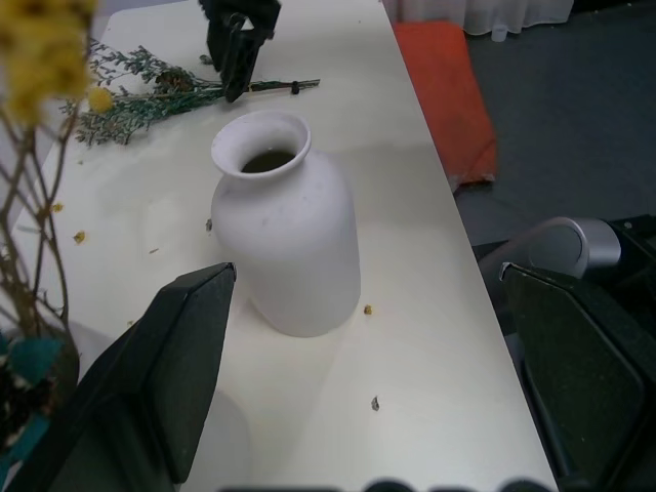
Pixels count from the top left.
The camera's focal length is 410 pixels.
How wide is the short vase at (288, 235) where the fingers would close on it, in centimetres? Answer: 7.1 cm.
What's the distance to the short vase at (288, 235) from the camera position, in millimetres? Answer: 191 mm.
